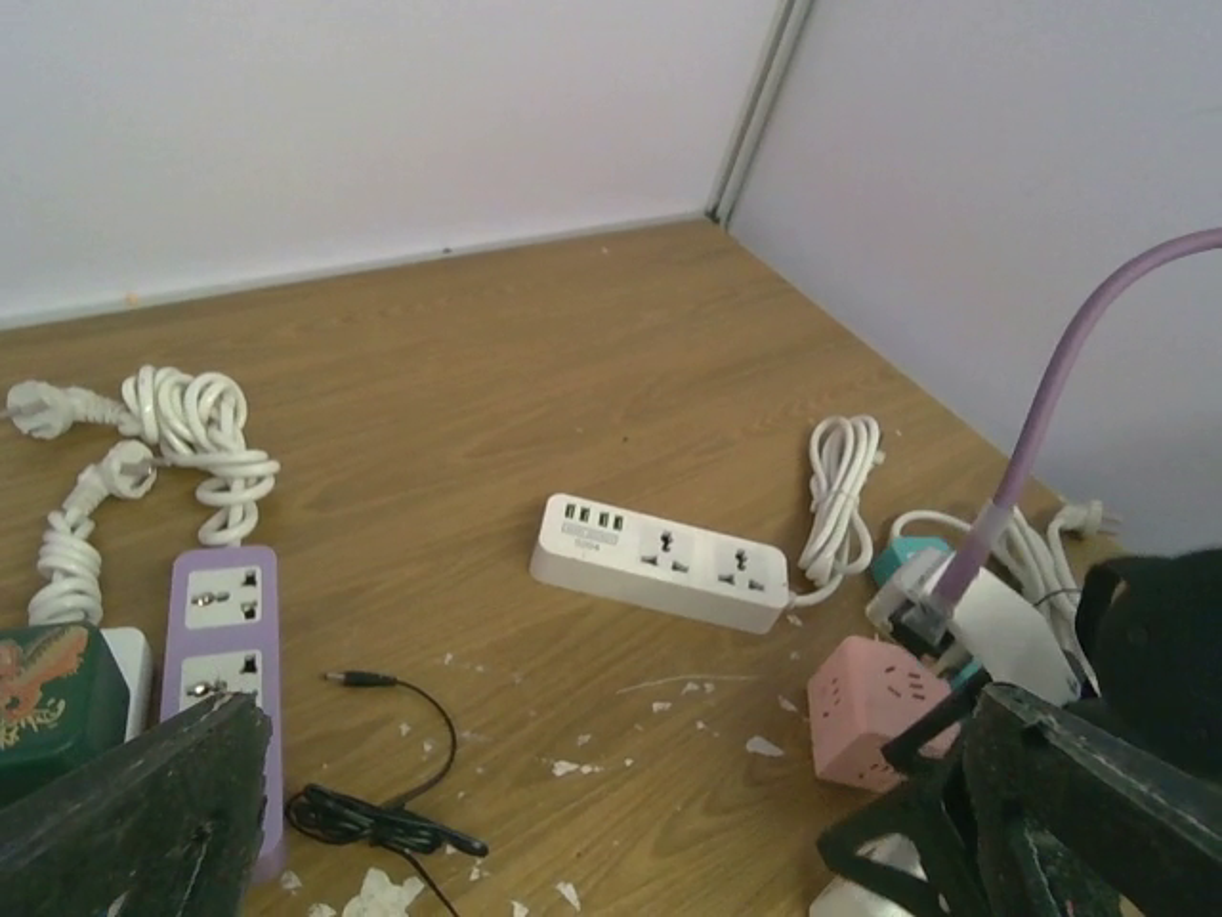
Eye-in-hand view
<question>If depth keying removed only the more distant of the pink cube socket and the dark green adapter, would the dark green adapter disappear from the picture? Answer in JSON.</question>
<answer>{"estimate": "no"}</answer>
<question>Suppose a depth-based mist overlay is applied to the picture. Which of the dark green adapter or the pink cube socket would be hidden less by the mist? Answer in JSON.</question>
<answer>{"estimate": "the dark green adapter"}</answer>
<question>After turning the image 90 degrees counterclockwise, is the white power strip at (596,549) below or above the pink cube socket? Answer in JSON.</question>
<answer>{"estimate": "below"}</answer>
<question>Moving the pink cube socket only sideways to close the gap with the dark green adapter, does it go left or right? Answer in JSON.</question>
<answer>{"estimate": "left"}</answer>
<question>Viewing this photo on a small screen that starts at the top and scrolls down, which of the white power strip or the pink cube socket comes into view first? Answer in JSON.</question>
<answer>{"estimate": "the white power strip"}</answer>
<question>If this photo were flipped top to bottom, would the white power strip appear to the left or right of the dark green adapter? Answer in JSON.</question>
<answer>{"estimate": "right"}</answer>
